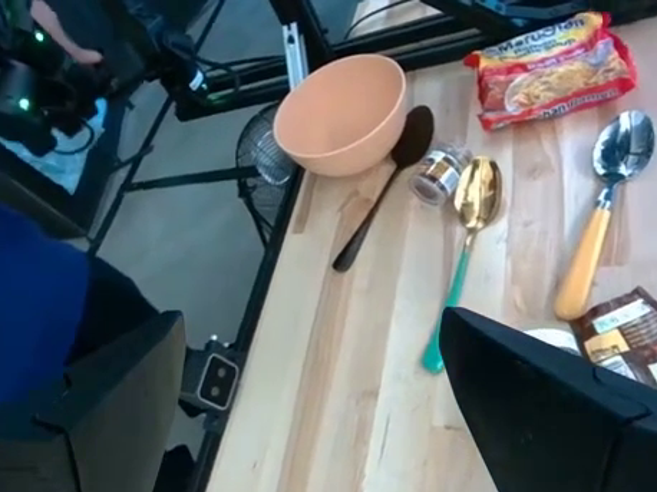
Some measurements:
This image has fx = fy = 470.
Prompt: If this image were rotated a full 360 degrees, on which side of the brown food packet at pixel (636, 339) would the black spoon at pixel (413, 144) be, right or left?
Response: left

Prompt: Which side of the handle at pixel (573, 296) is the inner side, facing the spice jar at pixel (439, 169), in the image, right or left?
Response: left

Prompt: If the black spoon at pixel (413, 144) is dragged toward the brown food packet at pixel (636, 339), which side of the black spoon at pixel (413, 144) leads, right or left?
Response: right

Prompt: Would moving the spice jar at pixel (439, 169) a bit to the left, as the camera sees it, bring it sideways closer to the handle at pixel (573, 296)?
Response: no

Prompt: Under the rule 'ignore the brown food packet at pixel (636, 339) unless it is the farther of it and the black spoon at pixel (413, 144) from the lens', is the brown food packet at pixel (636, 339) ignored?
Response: yes

